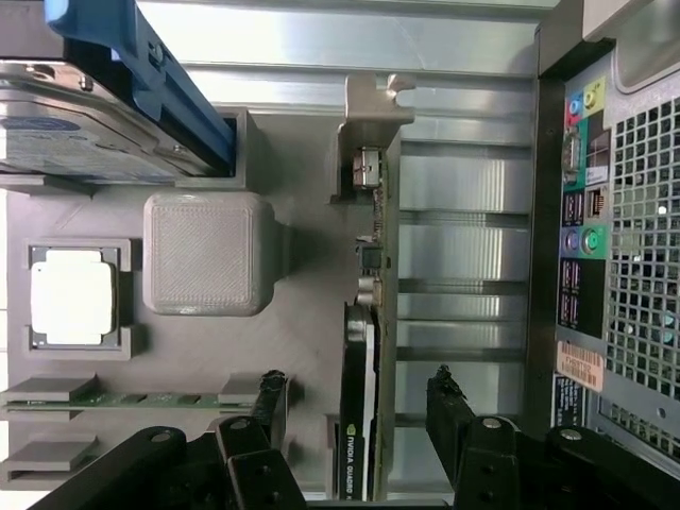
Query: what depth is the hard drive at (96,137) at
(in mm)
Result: 132
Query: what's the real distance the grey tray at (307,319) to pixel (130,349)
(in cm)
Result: 9.5
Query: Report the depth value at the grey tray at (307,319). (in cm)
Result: 23.6
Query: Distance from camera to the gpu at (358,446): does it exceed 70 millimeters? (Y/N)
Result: Y
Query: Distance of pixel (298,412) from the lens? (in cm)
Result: 23.7
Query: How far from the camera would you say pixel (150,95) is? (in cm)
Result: 11.0
